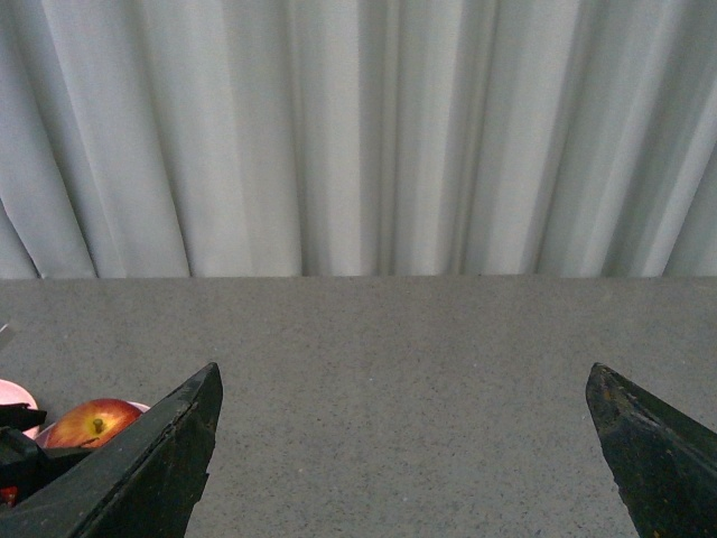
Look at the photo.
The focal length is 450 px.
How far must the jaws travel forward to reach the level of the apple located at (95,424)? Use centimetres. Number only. 16.2
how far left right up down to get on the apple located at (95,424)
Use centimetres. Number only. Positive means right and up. (-21.3, -20.3)
